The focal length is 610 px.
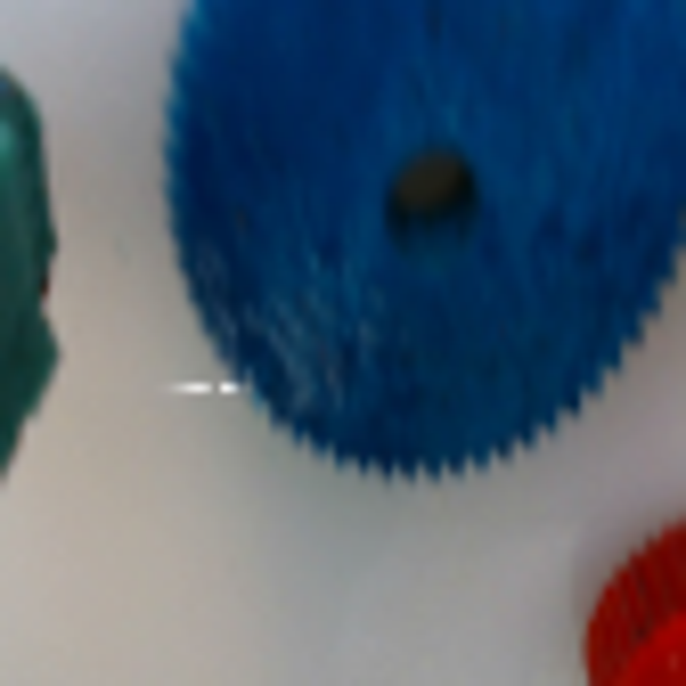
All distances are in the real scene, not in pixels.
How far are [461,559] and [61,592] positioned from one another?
0.31m

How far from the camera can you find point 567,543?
38.3 cm

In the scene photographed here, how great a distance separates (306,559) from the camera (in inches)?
15.64

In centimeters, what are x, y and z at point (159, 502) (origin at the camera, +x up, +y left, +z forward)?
(-10.8, 12.8, 40.2)

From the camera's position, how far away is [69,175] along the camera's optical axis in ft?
1.13

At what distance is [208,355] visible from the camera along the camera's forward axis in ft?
1.19

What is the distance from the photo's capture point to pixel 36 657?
0.47m

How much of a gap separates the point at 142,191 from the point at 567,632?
41.0cm

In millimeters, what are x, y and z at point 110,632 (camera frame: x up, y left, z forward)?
(-232, 190, 445)

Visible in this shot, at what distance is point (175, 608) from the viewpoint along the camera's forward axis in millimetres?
424

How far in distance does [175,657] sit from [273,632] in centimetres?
9.3

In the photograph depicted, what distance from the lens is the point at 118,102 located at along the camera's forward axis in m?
0.33

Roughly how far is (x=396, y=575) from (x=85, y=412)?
235 millimetres

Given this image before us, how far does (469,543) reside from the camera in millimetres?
383

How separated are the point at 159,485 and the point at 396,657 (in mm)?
212

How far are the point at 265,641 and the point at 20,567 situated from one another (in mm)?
204

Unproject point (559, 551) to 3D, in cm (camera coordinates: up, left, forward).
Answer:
(-13.8, -14.3, 38.4)

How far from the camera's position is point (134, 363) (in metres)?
0.37
